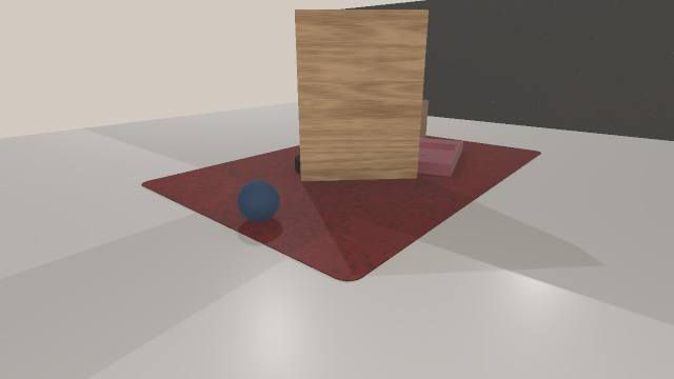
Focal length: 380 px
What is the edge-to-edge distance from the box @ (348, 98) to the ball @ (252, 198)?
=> Approximately 109 millimeters.
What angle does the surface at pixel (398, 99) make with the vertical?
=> Approximately 0 degrees.
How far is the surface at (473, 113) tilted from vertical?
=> Approximately 0 degrees.
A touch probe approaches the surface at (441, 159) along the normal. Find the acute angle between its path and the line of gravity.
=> Approximately 2 degrees.
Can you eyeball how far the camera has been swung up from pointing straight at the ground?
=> Approximately 71 degrees.
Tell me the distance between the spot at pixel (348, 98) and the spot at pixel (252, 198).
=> Approximately 195 millimeters.
